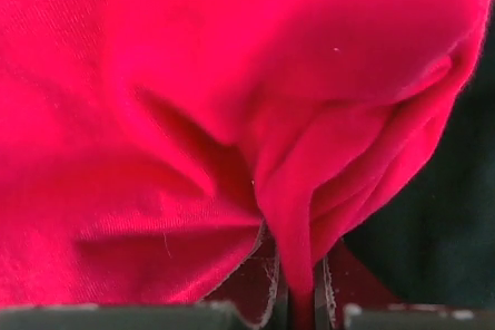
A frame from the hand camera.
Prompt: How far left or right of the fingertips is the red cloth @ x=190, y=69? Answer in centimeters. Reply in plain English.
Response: With respect to the gripper tips, the lateral displacement of the red cloth @ x=190, y=69 is 2.9 centimeters to the left.

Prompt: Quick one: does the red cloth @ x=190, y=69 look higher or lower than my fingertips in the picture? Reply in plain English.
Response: In the picture, the red cloth @ x=190, y=69 appears higher than the fingertips.

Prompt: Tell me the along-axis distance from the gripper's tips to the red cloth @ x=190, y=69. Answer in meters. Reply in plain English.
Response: Along the tool axis, the red cloth @ x=190, y=69 sits beyond the tool tip by 0.011 meters.

